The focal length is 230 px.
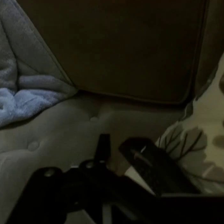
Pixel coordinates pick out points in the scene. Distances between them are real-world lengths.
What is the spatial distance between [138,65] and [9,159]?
0.282 metres

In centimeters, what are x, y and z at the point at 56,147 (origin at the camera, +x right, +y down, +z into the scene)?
(-9.9, 6.4, 42.8)

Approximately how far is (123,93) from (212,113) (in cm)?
27.6

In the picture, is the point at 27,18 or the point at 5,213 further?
the point at 27,18

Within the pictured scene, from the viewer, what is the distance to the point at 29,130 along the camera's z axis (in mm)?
468

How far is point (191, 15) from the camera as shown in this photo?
1.146 feet

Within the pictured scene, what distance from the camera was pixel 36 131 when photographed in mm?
462

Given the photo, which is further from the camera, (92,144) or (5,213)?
(92,144)

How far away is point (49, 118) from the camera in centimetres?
47.9

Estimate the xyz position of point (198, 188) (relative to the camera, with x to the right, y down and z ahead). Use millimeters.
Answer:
(82, 73, 217)

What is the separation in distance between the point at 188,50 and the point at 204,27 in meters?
0.043

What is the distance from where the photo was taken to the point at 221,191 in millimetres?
204

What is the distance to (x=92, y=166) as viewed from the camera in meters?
0.116

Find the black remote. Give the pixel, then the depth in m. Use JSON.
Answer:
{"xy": [160, 170], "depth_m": 0.230}

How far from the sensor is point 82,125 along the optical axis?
0.453m

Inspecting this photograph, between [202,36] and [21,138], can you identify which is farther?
[21,138]

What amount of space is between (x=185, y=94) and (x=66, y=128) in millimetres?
233

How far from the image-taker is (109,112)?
462 millimetres
